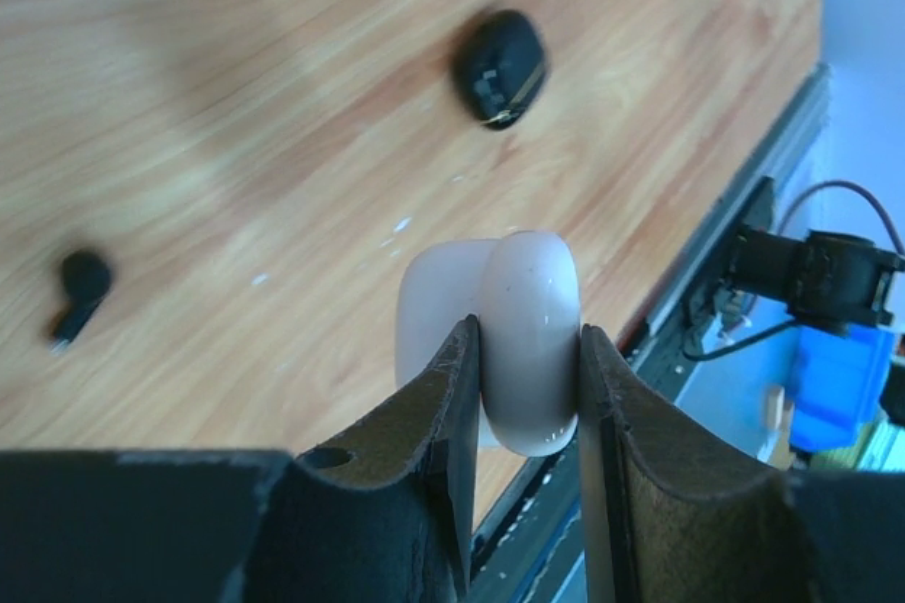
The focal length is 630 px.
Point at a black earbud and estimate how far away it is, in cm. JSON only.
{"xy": [84, 268], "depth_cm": 18.4}
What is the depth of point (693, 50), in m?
0.472
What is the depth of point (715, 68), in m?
0.508
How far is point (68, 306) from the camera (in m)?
0.189
